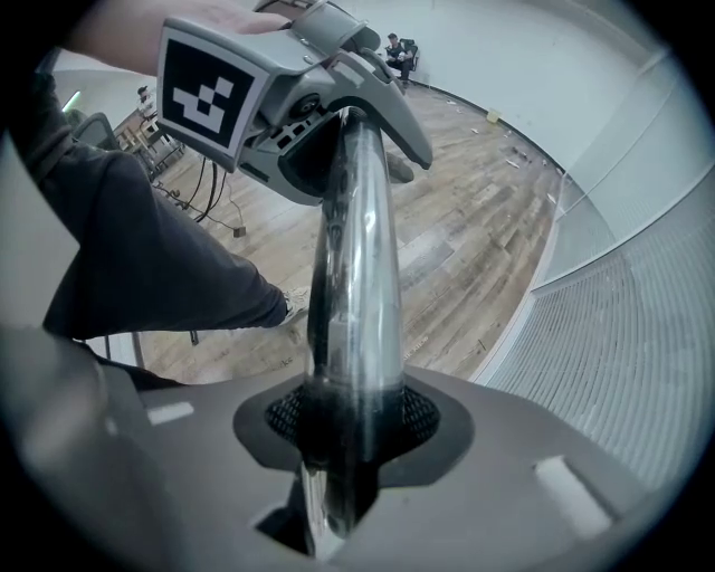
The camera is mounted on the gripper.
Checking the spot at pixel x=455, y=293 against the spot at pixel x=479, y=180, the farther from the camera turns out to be the spot at pixel x=479, y=180.
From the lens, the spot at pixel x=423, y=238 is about 0.871 m away.
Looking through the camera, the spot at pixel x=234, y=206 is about 0.917 m away.
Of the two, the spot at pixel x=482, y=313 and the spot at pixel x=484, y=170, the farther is the spot at pixel x=484, y=170.
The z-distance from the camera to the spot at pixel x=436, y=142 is 1.303 m.
